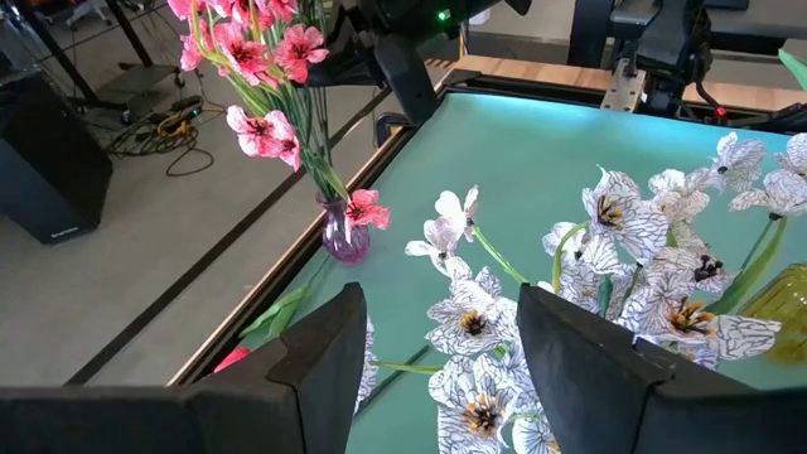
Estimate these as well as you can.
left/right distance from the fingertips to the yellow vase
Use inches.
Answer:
right by 12.8
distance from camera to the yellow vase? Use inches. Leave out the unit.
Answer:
14.5
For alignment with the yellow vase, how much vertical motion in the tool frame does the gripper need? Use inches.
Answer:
down by 5.2
